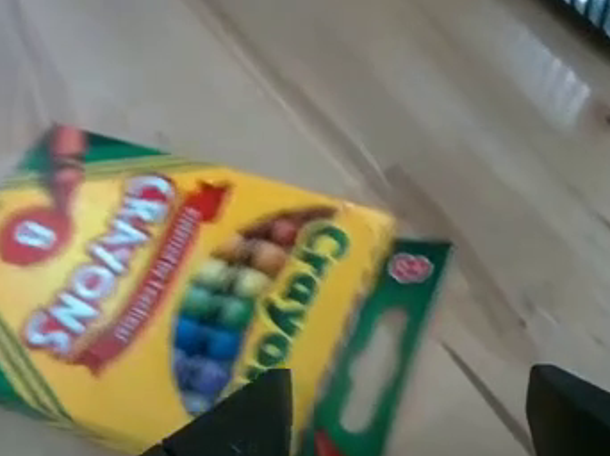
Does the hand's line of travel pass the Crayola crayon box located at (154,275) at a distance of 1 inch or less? No
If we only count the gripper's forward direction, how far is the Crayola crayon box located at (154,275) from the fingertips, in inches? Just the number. 1.2
